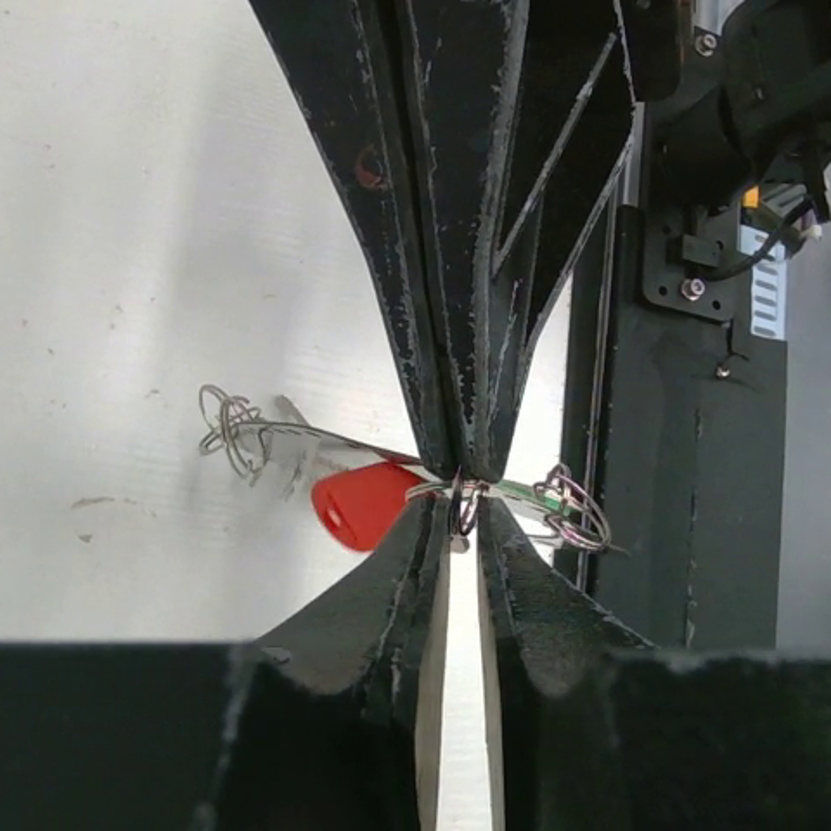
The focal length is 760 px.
**Question:** Straight-line distance from the fingertips of the gripper to the red key seen at 364,504: greater than 300 mm? Return a boolean.
**Answer:** False

**Question:** Quick one: in the image, is the green key seen at 560,501 right of the red key seen at 364,504 or left of it?
**Answer:** Right.

